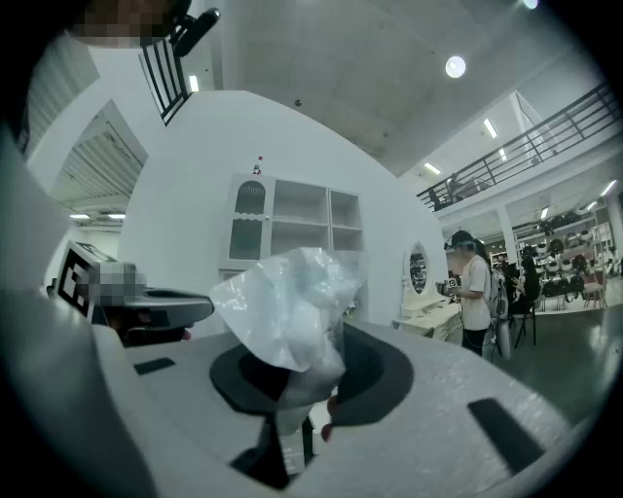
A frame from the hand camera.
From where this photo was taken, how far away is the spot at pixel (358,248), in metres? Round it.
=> Around 1.16 m.
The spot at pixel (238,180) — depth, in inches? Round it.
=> Around 35 in.
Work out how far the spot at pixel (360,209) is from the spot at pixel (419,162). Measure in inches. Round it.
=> Around 192 in.
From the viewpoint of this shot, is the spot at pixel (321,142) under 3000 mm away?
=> Yes.
